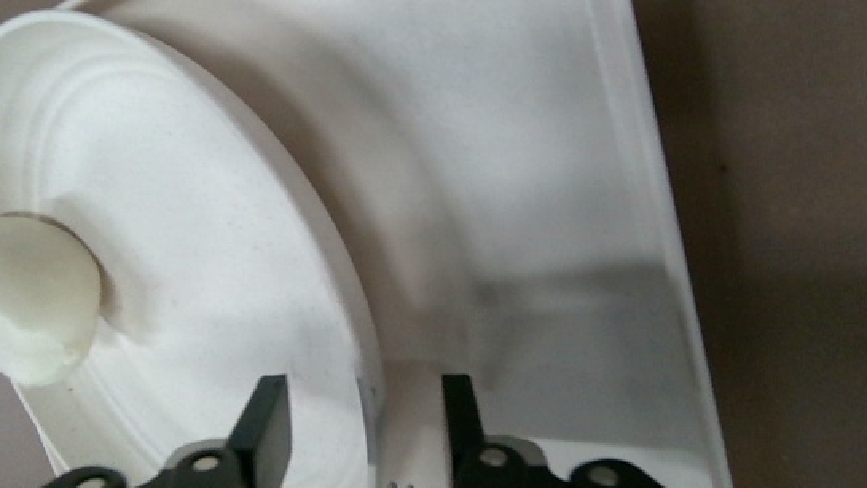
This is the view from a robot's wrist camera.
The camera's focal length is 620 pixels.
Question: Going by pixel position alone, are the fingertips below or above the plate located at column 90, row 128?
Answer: below

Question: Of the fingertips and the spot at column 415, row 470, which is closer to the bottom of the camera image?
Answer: the spot at column 415, row 470

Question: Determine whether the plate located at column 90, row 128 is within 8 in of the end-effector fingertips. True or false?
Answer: true

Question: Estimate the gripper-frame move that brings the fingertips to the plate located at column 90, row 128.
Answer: left 3.6 in, up 2.9 in, forward 1.7 in

